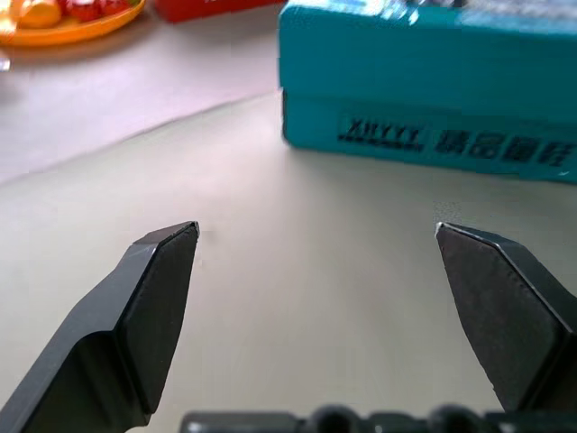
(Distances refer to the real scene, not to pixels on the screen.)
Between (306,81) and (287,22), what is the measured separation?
3.2 centimetres

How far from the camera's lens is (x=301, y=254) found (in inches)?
7.24

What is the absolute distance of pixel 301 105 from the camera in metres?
0.207

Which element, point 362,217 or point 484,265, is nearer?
point 484,265

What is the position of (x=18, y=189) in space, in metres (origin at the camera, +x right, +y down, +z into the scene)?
(-0.166, -0.017, 0.216)

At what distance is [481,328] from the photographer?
82 millimetres

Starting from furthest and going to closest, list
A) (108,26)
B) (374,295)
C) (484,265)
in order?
1. (108,26)
2. (374,295)
3. (484,265)

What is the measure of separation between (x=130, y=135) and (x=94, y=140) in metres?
0.025

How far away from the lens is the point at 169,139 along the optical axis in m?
0.249

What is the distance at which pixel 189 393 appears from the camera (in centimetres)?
13.5

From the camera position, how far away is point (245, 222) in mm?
199

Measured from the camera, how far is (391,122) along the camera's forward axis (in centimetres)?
20.6

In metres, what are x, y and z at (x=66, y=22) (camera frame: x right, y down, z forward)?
(-0.219, -0.194, 0.347)

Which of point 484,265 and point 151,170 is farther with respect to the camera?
point 151,170

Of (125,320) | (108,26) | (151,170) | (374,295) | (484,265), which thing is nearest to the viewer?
(125,320)

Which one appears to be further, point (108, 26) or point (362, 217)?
point (108, 26)

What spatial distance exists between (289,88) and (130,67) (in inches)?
7.81

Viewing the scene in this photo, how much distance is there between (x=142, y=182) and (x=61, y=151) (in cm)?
7.1

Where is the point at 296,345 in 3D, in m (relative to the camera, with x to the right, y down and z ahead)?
(0.003, 0.054, 0.151)

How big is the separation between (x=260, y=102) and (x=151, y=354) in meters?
0.240

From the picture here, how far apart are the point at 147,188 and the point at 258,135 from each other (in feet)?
0.275

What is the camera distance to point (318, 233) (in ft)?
0.639

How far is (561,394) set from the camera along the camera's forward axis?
6.2cm
